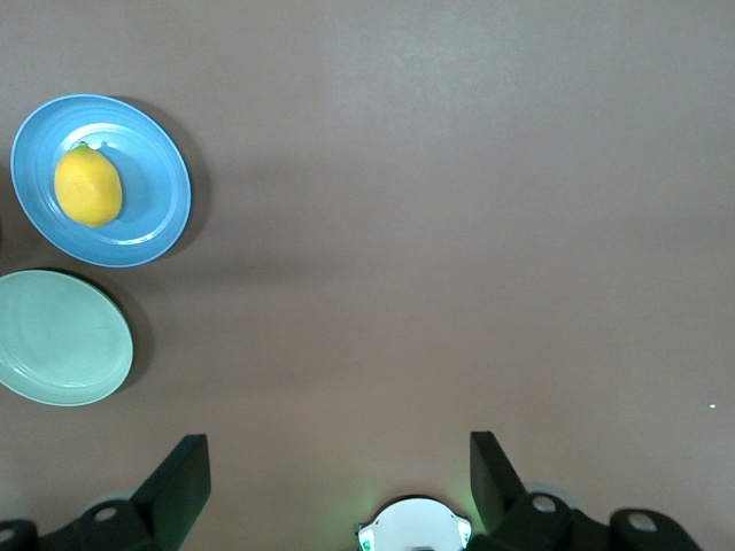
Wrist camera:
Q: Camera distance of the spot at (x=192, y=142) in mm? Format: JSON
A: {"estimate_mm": 522}
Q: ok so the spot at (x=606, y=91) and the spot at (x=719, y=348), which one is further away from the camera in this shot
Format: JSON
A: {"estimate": "spot at (x=719, y=348)"}
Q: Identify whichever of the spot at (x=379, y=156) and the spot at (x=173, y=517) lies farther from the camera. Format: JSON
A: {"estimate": "spot at (x=379, y=156)"}
